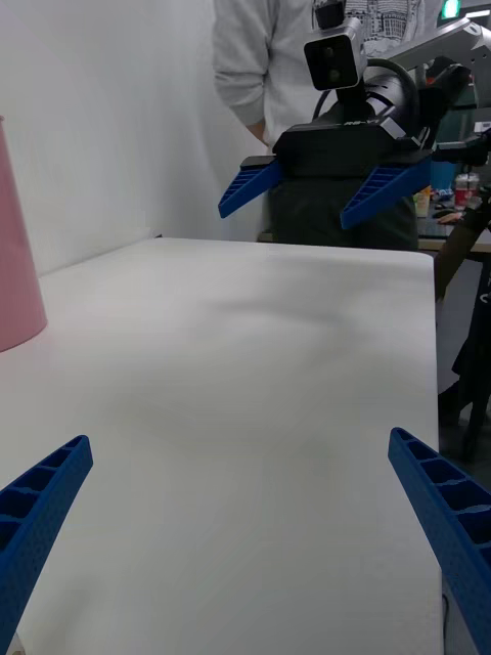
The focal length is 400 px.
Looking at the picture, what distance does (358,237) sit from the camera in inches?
34.90

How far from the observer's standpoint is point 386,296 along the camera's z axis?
20.60 inches

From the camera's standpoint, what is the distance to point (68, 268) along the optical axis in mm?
709

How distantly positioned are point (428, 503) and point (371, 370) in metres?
0.248

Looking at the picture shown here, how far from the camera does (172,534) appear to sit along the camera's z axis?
21.0 cm

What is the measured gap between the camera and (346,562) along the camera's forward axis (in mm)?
192

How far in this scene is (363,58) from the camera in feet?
1.111

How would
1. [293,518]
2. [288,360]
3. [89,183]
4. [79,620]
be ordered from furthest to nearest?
[89,183] → [288,360] → [293,518] → [79,620]

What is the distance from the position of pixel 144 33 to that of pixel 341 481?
939mm

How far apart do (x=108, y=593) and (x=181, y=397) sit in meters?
0.162

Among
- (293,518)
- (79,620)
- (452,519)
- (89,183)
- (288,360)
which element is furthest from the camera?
(89,183)

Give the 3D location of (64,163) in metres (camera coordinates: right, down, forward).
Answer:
(-0.309, -0.290, 0.692)

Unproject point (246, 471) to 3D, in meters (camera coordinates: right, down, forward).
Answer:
(0.002, 0.088, 0.250)

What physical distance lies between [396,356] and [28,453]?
314 millimetres

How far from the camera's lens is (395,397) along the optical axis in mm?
316

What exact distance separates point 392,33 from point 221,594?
3.354 feet

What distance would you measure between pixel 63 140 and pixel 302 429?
2.169ft

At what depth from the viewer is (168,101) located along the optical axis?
0.917 meters

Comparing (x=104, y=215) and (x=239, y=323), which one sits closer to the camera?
(x=239, y=323)

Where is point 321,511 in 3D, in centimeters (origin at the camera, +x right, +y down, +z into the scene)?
(4.3, 9.9, 22.0)

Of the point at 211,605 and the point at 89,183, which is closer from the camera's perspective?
the point at 211,605

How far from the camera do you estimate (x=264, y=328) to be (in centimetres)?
44.9

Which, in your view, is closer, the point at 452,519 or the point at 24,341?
the point at 452,519
